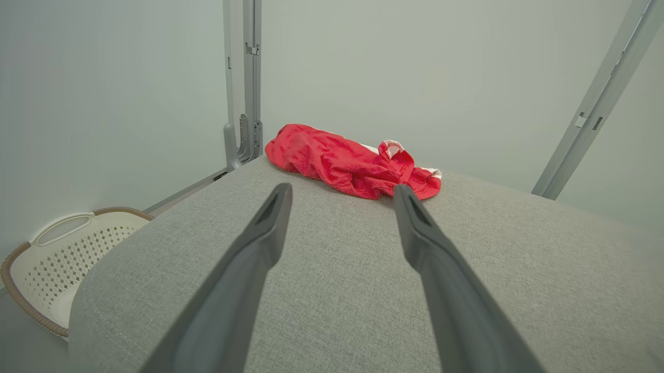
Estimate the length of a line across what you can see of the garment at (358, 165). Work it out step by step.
Physical span ≈ 30.5 cm
Edge pixels: (265, 149), (441, 180)
Span in pixels = √((441 - 265)² + (180 - 149)²) = 179 px
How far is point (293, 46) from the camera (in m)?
0.840
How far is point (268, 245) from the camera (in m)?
0.080
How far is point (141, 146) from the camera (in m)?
0.642
